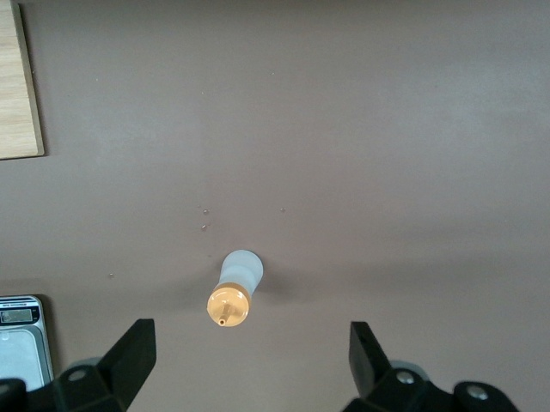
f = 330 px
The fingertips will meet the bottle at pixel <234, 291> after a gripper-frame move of 4.0 cm left, 7.4 cm down and 24.4 cm forward.
